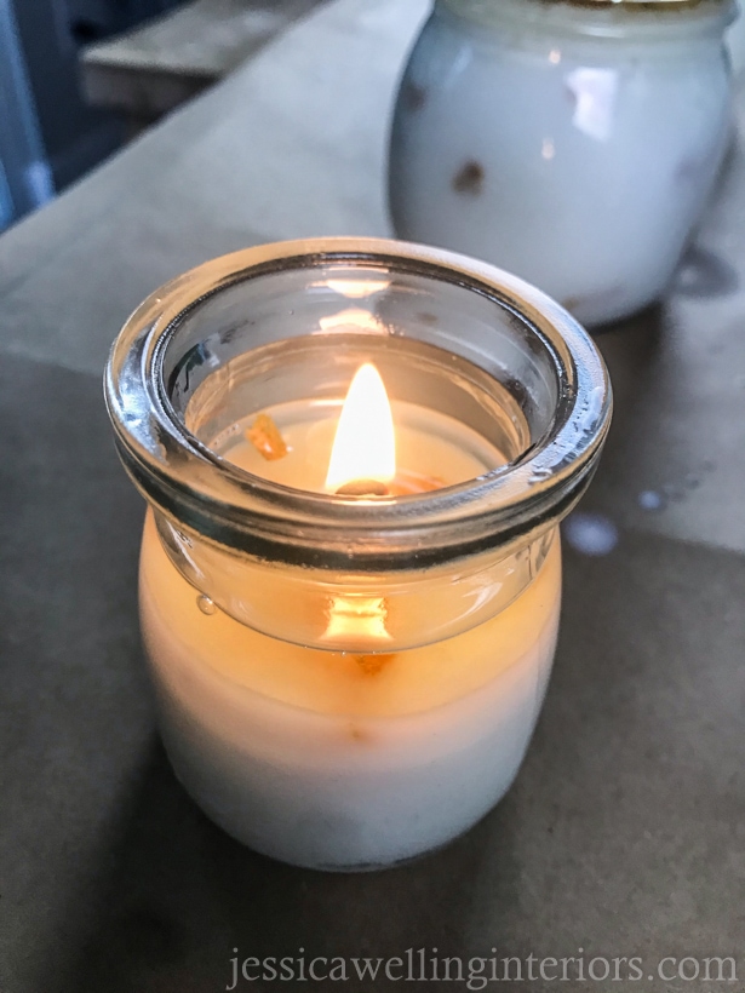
How far from the camera would you say the white wax at pixel (x=337, y=706) is, in m?

0.166

closest to cam between pixel (x=579, y=696) and the thick glass lip?

thick glass lip

Which one is farther, camera-wise: pixel (x=99, y=650) or pixel (x=149, y=455)?

pixel (x=99, y=650)

Say the depth of pixel (x=281, y=511). I need it in m.

0.150

how far apart the thick glass lip at pixel (x=337, y=515) and pixel (x=99, y=650)
I need it in m.

0.090

